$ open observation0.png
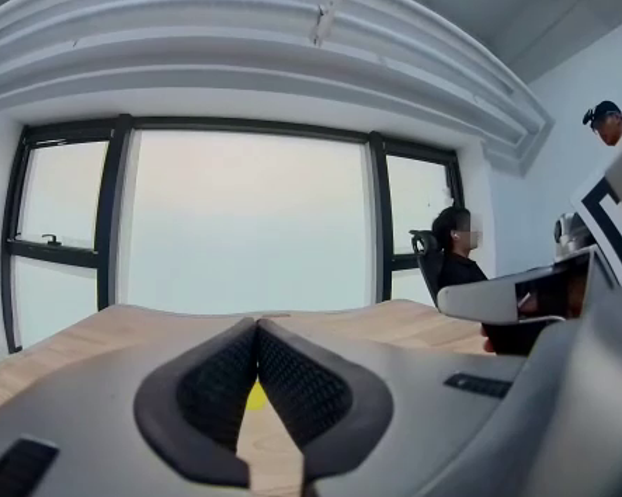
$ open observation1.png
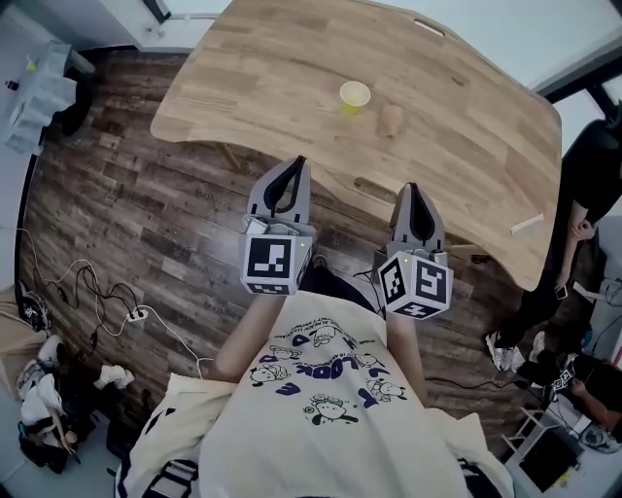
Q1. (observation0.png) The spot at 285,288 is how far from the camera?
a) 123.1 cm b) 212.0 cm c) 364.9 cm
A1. a)

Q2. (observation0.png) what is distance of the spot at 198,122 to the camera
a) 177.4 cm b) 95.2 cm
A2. b)

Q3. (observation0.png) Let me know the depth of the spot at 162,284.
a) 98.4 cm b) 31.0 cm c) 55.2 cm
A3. a)

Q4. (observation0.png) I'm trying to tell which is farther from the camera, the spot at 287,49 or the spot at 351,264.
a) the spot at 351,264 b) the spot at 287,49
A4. a)

